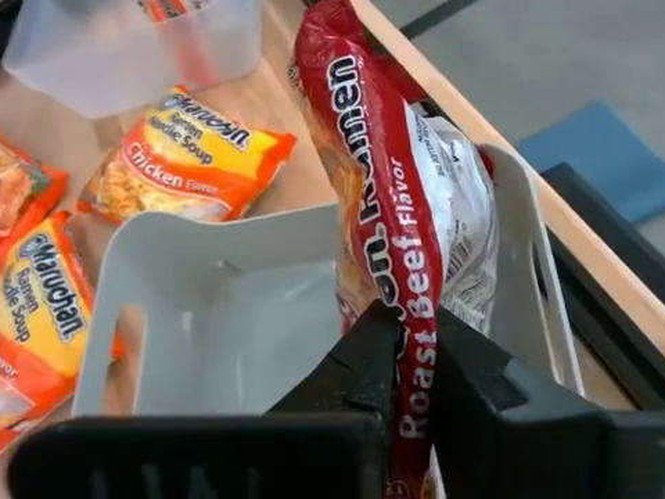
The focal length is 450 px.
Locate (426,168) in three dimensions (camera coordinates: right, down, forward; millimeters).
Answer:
(20, -17, 94)

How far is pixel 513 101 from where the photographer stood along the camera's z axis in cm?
124.5

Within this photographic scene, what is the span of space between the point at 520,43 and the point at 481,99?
0.230 metres

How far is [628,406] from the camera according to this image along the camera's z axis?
19.1 centimetres

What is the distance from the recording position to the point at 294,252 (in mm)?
269

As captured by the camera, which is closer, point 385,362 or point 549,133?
point 385,362

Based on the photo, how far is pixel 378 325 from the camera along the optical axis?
0.289 ft

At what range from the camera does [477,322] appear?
0.115 meters

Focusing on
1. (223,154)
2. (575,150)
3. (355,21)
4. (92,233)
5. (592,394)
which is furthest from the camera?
(575,150)

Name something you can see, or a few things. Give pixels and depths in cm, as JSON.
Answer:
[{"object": "empty white bin", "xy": [158, 277], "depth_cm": 24.8}, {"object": "dark red Maruchan packet", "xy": [381, 180], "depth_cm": 9.1}]

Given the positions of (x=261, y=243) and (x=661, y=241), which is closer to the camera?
(x=261, y=243)

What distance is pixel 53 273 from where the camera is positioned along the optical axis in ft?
1.002

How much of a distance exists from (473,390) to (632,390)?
0.559 feet

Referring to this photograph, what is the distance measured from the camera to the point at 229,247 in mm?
259

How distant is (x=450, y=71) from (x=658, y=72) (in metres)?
0.565

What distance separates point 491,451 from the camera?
0.059m

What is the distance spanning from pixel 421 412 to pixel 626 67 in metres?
1.446

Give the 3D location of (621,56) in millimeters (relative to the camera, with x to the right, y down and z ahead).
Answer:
(806, -541, 1188)
